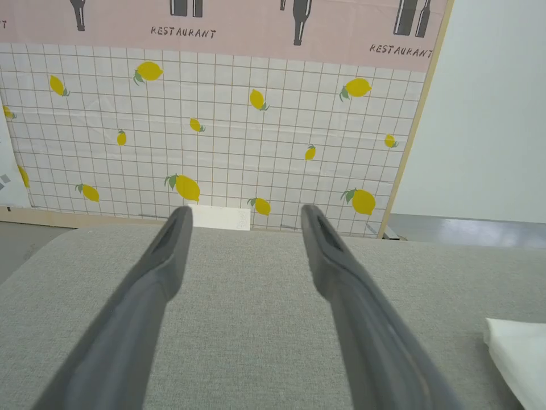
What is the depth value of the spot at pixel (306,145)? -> Estimated at 35.1 in.
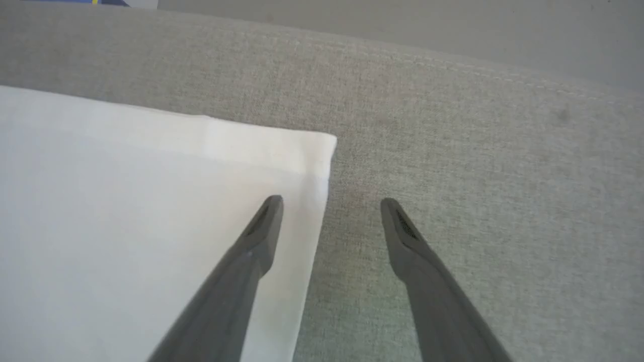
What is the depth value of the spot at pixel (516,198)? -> Estimated at 4.6 in.
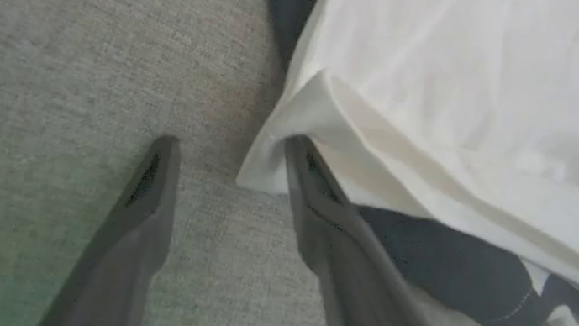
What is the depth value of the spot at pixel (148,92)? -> Estimated at 4.6 in.
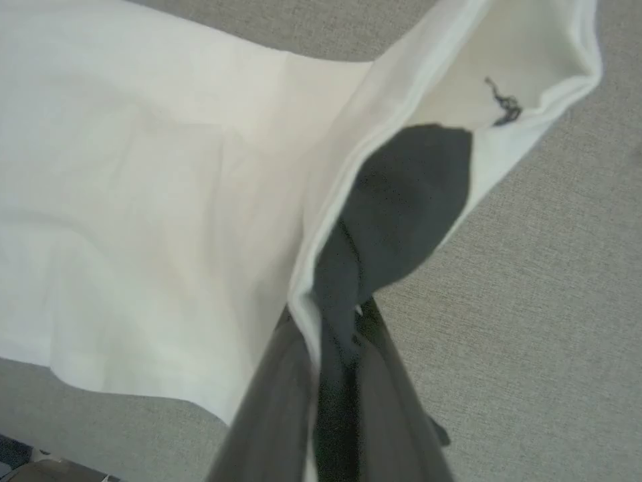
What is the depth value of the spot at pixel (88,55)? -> Estimated at 7.1 in.
